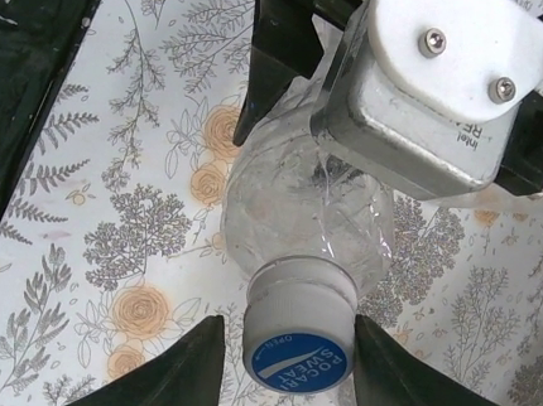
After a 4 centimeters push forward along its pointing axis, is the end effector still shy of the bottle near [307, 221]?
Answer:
no
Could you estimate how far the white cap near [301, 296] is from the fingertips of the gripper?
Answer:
Roughly 0.9 inches.
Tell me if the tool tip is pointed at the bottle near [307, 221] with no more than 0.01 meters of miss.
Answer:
no
